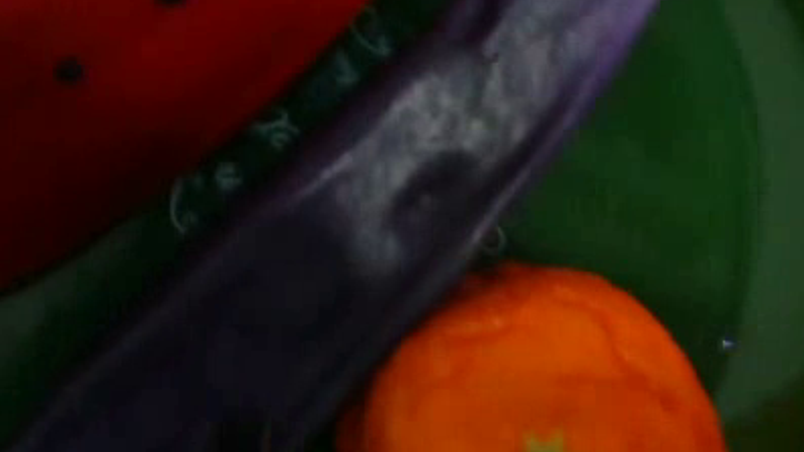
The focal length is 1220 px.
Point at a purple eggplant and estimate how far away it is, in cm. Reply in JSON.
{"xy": [270, 323], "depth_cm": 19.9}
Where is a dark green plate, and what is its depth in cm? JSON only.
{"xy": [770, 179], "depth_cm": 23.1}
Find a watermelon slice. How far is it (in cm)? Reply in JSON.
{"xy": [9, 94], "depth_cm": 17.6}
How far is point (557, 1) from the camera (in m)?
0.198
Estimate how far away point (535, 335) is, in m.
0.194
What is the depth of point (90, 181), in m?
0.207
